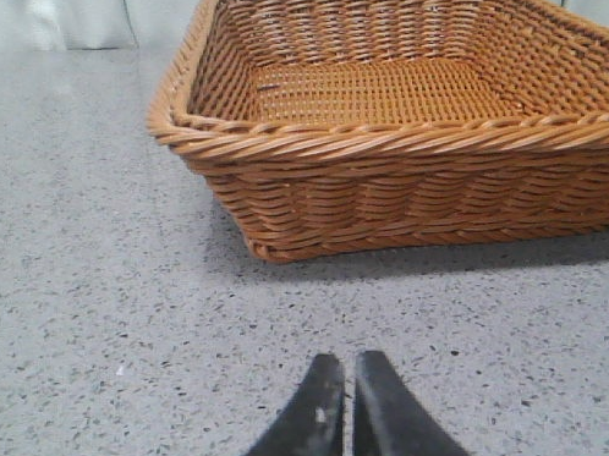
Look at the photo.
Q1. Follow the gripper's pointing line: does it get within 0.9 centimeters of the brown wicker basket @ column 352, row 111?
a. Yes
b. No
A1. b

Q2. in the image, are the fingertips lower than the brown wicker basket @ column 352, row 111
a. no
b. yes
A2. b

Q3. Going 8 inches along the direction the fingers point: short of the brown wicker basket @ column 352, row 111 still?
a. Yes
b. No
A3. a

